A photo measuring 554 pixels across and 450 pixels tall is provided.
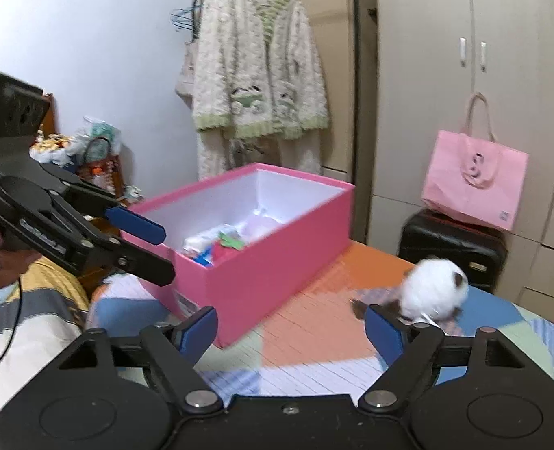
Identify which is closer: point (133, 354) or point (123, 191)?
point (133, 354)

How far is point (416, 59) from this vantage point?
0.860 meters

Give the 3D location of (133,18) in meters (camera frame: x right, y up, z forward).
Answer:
(-0.729, 1.045, 1.134)

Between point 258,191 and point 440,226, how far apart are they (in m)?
0.609

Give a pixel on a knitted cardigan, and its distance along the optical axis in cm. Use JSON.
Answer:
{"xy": [254, 82], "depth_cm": 101.0}

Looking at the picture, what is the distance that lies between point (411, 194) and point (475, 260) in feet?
1.248

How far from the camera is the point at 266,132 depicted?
1.084m

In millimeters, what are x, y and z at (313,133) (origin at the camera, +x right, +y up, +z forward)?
(159, 411, 1311)

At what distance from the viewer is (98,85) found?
1.169m

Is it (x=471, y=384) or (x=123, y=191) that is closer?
(x=471, y=384)

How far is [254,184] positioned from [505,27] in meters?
0.960

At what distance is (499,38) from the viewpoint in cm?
63.4

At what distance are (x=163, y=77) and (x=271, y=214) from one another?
1.250 meters

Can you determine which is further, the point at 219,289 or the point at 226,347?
the point at 226,347

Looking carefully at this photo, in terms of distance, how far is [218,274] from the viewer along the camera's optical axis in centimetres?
26.9

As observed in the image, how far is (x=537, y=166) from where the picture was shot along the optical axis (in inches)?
27.69

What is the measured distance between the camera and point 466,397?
0.046m

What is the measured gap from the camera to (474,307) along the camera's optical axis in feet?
1.120
